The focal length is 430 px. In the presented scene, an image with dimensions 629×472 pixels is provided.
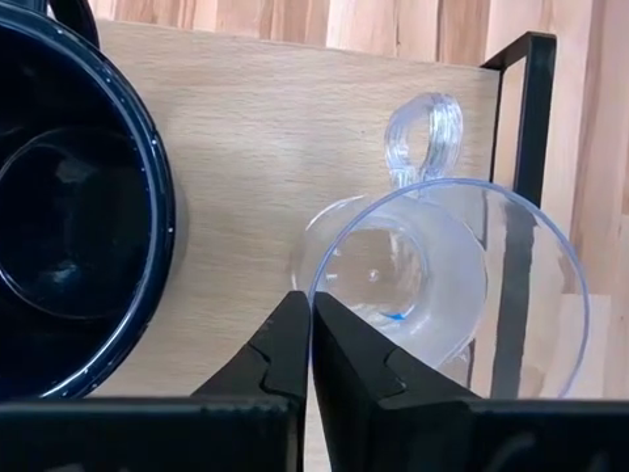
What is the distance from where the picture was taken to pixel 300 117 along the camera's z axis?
19.2cm

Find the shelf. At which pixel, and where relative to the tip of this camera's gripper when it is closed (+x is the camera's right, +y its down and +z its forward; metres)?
(233, 157), offset (-0.036, -0.055, 0.078)

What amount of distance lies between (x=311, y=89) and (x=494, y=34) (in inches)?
10.06

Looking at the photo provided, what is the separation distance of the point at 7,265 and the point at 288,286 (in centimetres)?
12.2

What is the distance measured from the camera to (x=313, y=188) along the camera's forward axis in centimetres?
19.3

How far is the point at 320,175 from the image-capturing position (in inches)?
7.62

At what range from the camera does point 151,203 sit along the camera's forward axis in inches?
3.76

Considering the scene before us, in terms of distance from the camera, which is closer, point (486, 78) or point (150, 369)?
point (150, 369)

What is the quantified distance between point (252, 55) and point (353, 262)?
0.338 ft

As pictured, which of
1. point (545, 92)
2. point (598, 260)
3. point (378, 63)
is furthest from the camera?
point (598, 260)

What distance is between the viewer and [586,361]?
0.38 metres

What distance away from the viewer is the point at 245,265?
189mm

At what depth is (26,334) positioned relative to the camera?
15.2 centimetres

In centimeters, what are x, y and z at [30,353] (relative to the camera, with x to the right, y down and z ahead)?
(-9.9, 4.1, 13.9)

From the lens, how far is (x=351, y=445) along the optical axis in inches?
2.76

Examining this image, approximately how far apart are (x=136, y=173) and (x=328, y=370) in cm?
13.6

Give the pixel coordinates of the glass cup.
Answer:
(444, 282)

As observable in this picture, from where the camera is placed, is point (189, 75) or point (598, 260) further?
point (598, 260)

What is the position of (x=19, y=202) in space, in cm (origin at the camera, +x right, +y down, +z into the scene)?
(-12.7, -1.4, 17.0)
